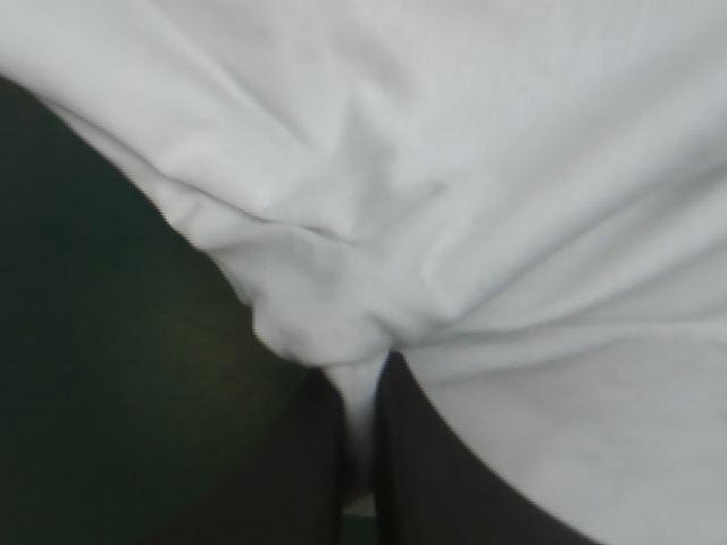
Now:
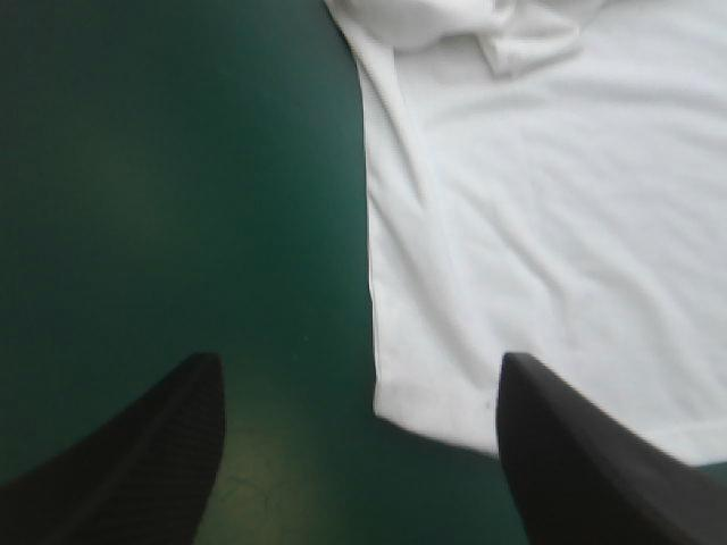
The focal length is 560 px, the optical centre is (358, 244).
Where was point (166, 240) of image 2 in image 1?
out of view
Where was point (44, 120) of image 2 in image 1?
out of view
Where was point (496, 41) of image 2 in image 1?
out of view
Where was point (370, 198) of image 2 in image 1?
out of view
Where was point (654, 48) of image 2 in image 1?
out of view
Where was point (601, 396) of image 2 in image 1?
[485, 268]
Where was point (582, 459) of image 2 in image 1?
on the gripper
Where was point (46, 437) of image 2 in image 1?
out of view
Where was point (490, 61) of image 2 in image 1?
out of view
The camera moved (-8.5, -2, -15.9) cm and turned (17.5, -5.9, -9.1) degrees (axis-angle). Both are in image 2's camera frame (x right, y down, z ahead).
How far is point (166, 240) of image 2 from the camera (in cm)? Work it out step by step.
Match in image 1: out of view, so can't triangulate
Estimated depth ≈ 38.1 cm
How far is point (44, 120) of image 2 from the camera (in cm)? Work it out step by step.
Match in image 1: out of view, so can't triangulate
Estimated depth ≈ 41.6 cm
